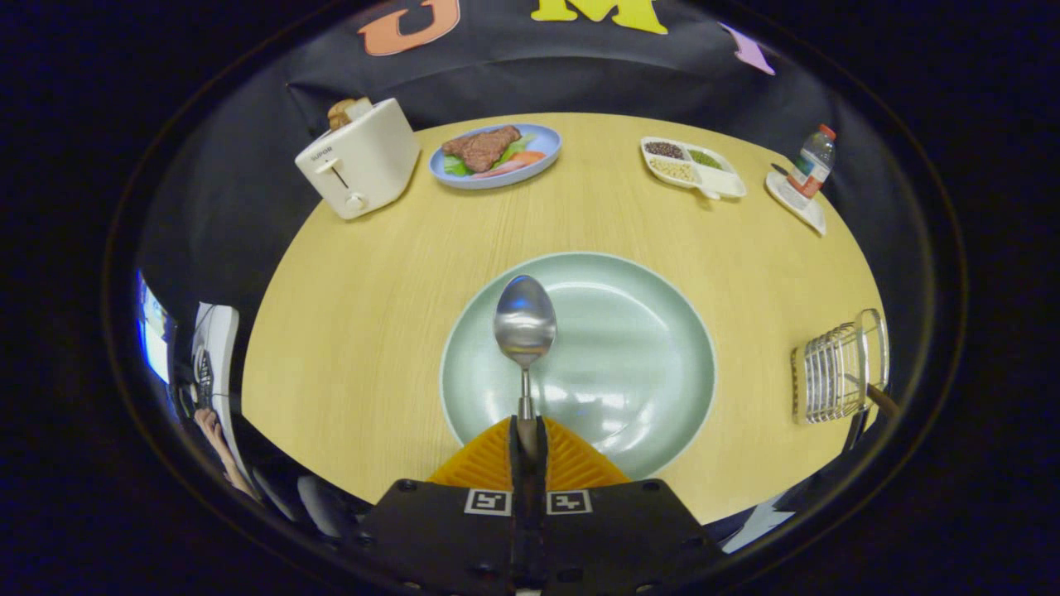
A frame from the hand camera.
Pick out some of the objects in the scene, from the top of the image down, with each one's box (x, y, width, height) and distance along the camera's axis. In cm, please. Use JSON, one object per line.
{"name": "white toaster", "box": [295, 99, 126, 120], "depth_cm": 23.2}
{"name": "blue oval plate", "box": [429, 123, 133, 67], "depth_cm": 35.5}
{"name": "brown steak", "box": [442, 125, 80, 48], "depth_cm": 32.3}
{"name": "white divided tray", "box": [640, 137, 107, 62], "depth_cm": 28.0}
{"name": "light green plate", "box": [440, 252, 276, 227], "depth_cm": 19.2}

